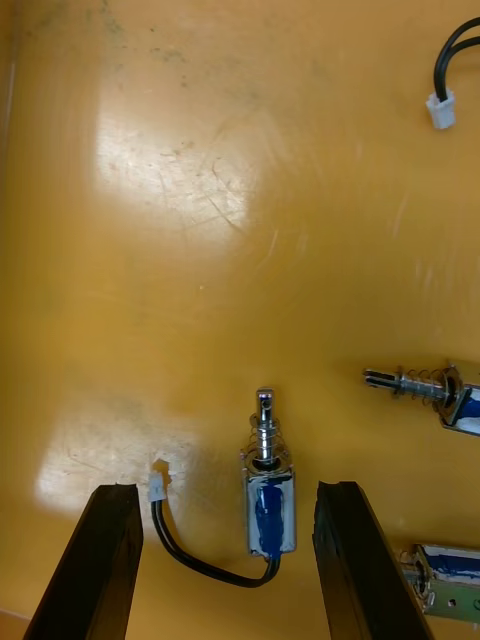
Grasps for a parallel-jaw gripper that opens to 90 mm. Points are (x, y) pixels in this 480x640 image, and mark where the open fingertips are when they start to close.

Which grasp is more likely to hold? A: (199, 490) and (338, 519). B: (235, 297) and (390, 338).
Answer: A

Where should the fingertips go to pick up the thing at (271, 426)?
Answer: [[206, 486], [332, 504]]

